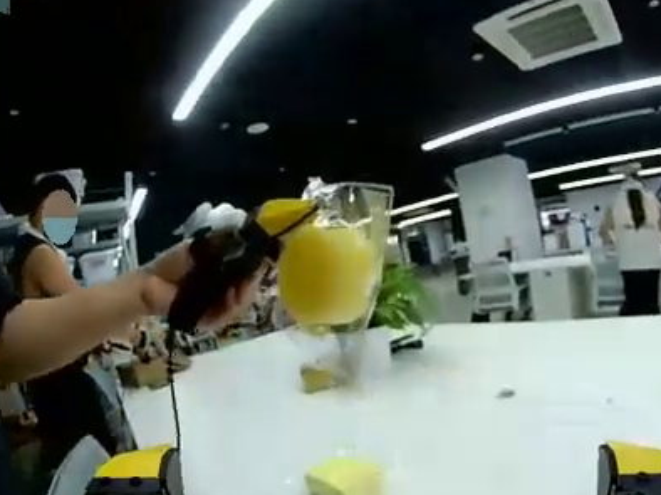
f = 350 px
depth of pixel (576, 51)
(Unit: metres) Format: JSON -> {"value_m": 1.93}
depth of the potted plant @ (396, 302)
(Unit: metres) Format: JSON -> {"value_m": 0.94}
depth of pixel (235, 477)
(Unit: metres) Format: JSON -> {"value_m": 0.48}
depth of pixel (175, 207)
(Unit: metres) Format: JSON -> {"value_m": 5.09}
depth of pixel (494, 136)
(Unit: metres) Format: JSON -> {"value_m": 4.80}
